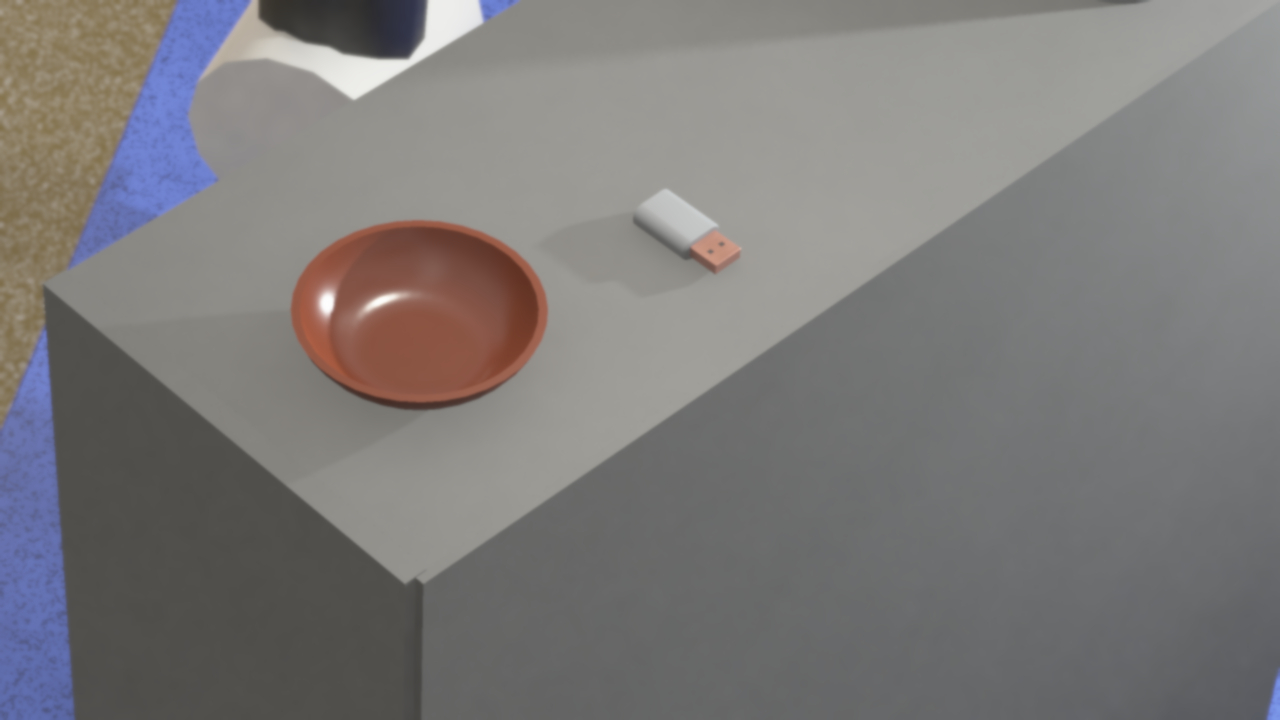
**Question:** When you look at this photo, can you tell me which of the two, the bowl at (419, 314) or the surface at (38, 451), is positioned farther away from the camera that took it?
**Answer:** surface at (38, 451)

**Question:** Guess how far the surface at (115, 63) is from the lens. In m, please. Just the number.
**Answer:** 3.7

**Question:** Quick sanity check: the plug at (685, 231) more than 2.9 m out from the camera? (yes/no)
**Answer:** no

**Question:** what depth is the surface at (690, 180) at
In m, please. Just the number.
**Answer:** 1.5

**Question:** Where along the depth axis is the surface at (1245, 698), counting from the camera in m? Just the number.
**Answer:** 1.9

**Question:** Which one's nearer, the surface at (1266, 648) or the surface at (218, 280)?
**Answer:** surface at (218, 280)

**Question:** From this vantage point, how far off is the surface at (199, 455) in m? Just the number.
**Answer:** 1.4

**Question:** What's the 3D distance the bowl at (419, 314) to the plug at (685, 231) in m? Just the number.
**Answer:** 0.1

